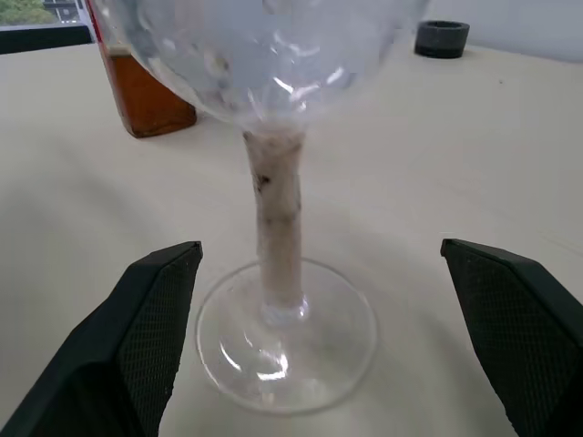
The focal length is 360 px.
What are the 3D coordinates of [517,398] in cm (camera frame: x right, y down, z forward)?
(4.5, 3.4, 6.9)

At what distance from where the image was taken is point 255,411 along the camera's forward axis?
118mm

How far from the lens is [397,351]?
132 mm

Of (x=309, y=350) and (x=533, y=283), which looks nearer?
(x=533, y=283)

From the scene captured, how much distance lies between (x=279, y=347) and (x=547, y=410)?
0.297 feet

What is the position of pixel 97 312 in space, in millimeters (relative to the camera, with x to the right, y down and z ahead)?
(-34, 16, 63)

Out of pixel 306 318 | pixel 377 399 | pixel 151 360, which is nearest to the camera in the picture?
pixel 151 360

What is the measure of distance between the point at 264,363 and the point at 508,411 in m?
0.081

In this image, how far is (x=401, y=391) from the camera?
0.394ft

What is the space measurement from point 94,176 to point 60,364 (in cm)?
22.5

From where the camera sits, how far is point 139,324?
2.46 inches

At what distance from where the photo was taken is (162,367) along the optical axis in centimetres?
7.1

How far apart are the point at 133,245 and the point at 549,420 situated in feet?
0.585

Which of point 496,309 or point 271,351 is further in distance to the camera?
point 271,351

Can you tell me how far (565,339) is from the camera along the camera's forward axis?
5.9cm

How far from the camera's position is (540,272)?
0.072m

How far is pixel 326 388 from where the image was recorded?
0.406 ft

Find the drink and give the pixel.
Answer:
(150, 96)
